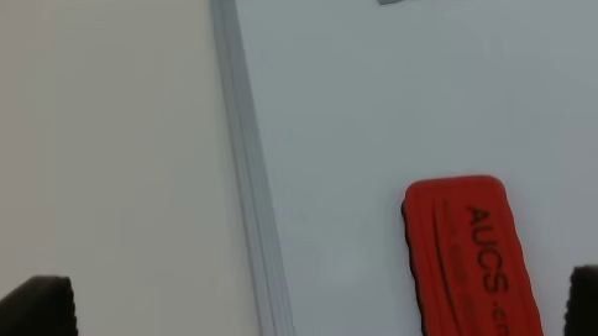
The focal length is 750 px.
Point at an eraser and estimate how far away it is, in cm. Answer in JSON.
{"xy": [473, 274], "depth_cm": 37.6}
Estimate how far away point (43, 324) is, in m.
0.104
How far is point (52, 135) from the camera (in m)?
0.444
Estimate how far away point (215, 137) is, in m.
0.441
